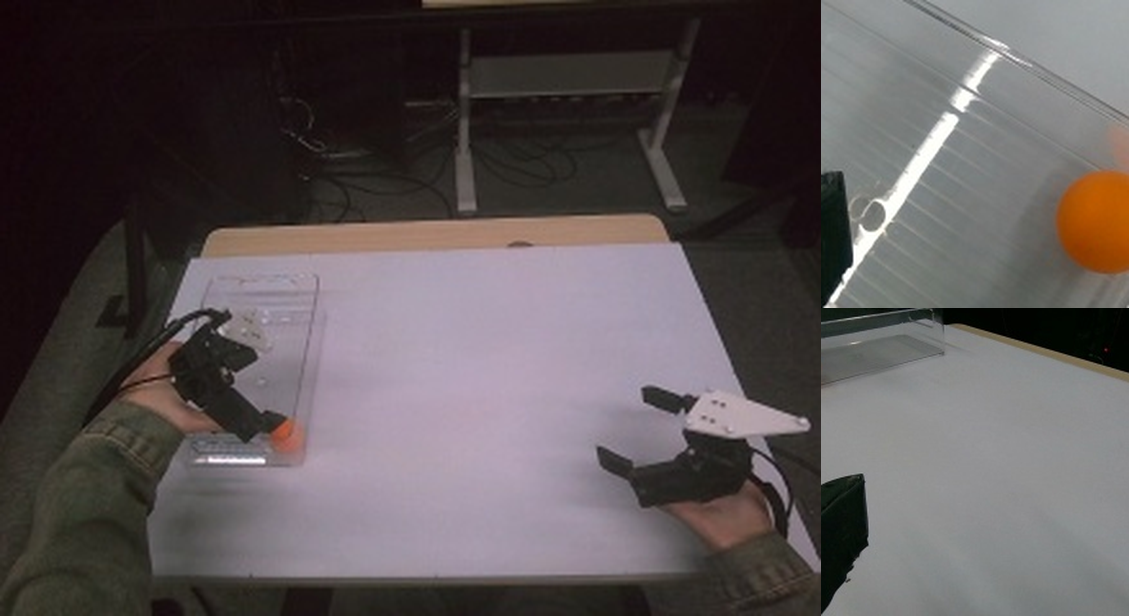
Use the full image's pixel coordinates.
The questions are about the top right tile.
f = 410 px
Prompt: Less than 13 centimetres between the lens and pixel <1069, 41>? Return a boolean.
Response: false

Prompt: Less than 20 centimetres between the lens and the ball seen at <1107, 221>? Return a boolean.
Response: true

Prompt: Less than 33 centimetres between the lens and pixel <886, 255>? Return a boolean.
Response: true

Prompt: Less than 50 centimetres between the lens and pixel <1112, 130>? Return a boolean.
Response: true

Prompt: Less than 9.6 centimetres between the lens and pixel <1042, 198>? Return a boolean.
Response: false

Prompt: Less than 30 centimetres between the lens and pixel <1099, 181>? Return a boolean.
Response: true

